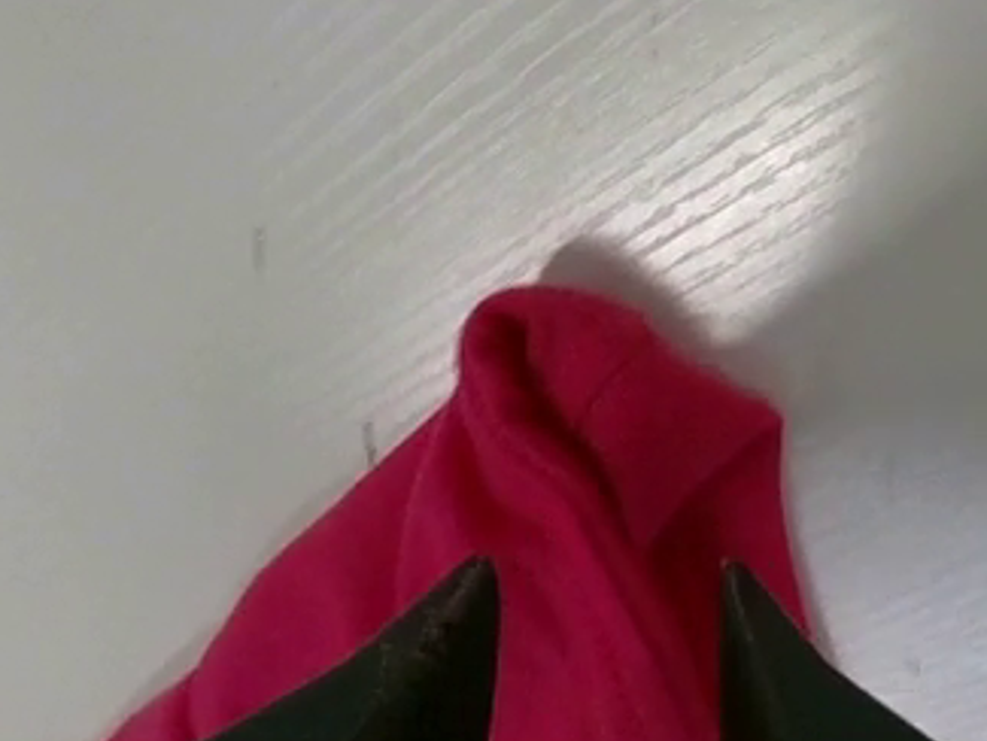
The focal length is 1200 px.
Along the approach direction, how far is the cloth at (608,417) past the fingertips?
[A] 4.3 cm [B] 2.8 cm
[B] 2.8 cm
